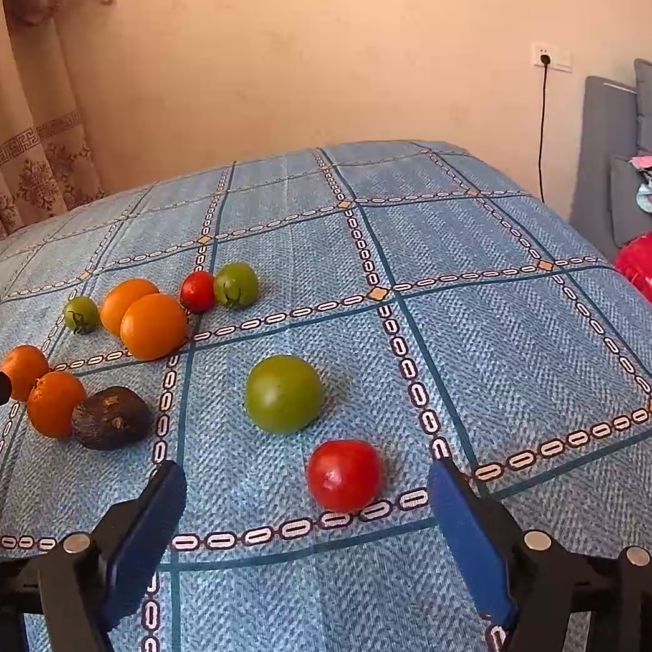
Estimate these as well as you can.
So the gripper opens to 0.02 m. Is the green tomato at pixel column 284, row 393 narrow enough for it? No.
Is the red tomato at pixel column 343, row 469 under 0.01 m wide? No.
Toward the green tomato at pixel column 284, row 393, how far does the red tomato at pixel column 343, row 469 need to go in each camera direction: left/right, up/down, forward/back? Left 0.022 m, then up 0.025 m, then forward 0.025 m.
